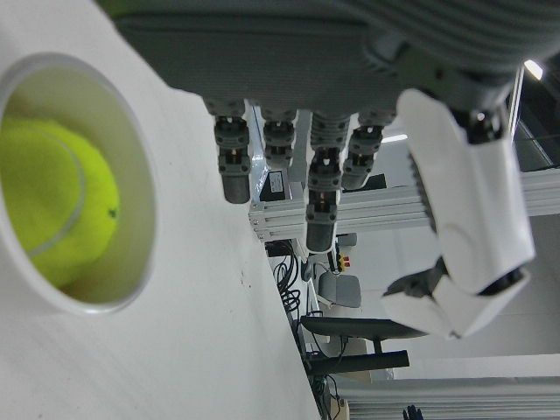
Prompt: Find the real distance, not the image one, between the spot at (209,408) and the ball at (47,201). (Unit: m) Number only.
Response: 0.353

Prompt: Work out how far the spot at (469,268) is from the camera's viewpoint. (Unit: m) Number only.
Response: 0.104

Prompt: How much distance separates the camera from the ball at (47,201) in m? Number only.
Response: 0.162

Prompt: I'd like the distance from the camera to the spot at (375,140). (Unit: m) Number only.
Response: 0.202

